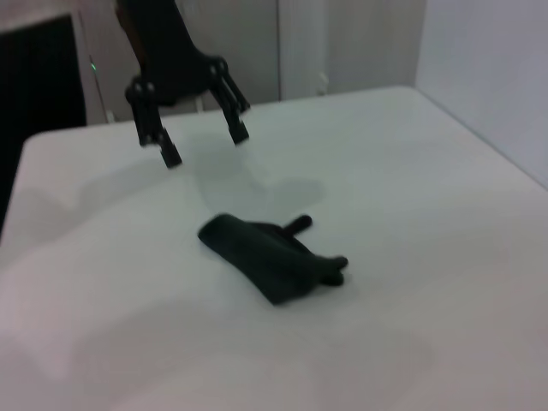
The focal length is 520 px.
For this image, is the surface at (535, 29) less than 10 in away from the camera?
No.
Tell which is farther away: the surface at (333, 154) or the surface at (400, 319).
surface at (333, 154)
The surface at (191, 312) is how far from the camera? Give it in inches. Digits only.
17.9
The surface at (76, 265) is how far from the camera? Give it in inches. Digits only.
19.8
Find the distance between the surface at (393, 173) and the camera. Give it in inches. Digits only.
25.0
